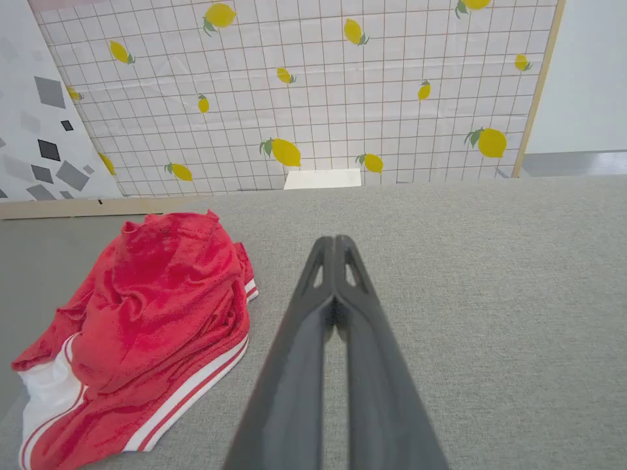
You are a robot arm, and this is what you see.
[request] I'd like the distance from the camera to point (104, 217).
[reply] 1.173 metres
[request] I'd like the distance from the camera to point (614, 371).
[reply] 0.210 metres
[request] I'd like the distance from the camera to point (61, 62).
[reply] 0.826 metres
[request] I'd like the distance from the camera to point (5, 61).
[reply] 0.825 metres
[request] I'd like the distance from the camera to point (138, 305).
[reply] 0.224 metres
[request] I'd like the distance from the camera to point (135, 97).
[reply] 0.879 metres
